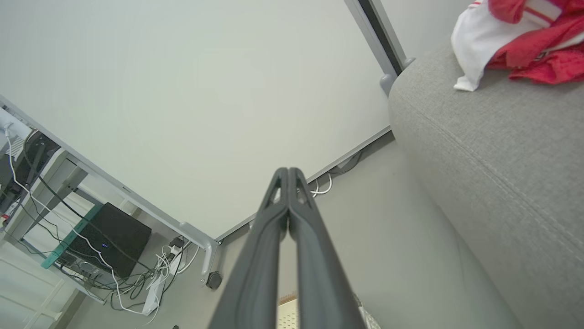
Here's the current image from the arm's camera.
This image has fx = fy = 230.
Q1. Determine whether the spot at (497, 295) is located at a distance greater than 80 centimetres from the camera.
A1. No

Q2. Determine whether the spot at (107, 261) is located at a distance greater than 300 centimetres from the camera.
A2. No

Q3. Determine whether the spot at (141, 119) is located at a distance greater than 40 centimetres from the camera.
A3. Yes

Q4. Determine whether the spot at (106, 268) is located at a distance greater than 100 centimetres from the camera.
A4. Yes

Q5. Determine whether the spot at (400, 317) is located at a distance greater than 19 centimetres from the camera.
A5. Yes

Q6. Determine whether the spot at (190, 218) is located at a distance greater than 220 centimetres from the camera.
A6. No

